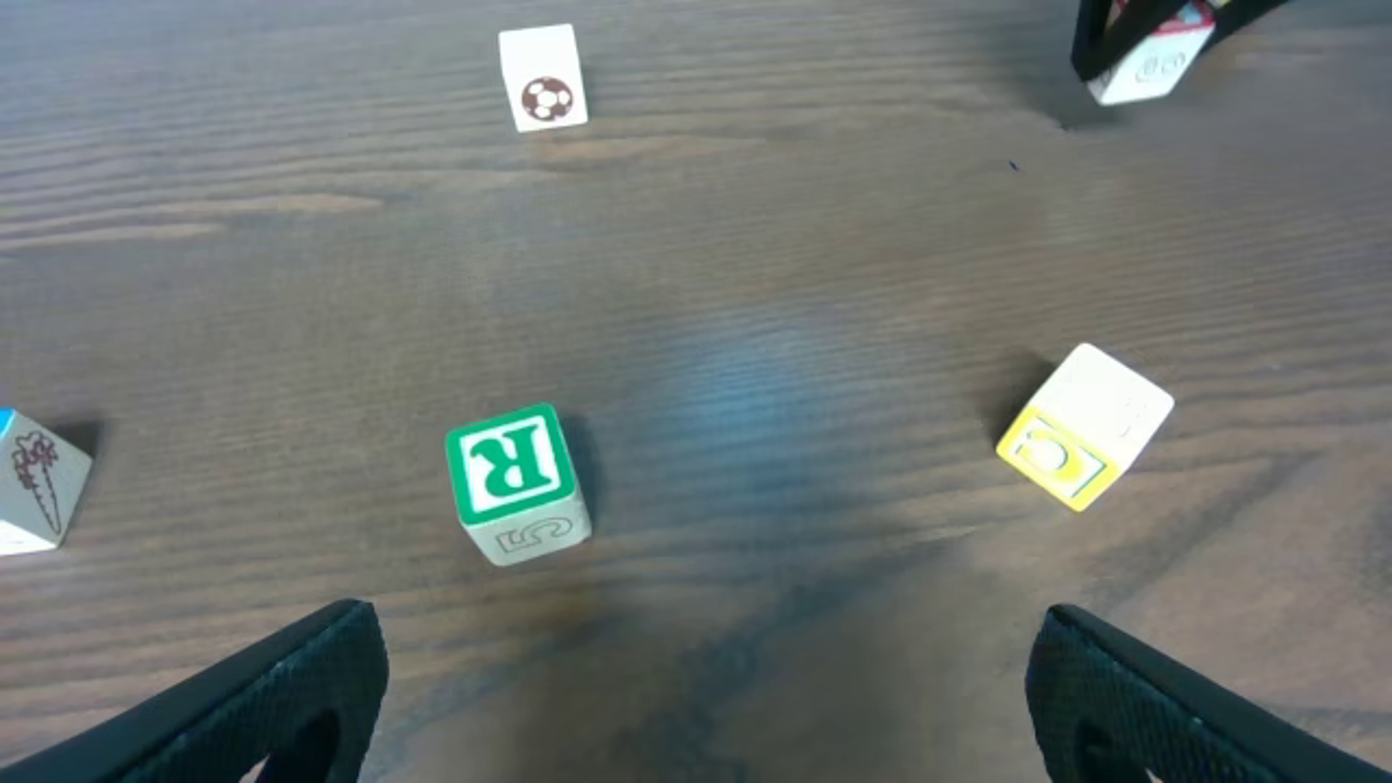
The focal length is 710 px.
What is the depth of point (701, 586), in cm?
19.7
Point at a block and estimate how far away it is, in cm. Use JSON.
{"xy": [1090, 420], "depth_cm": 18.9}
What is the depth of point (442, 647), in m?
0.188
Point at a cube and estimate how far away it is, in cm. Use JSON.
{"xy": [46, 468], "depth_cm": 20.3}
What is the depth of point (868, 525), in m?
0.206
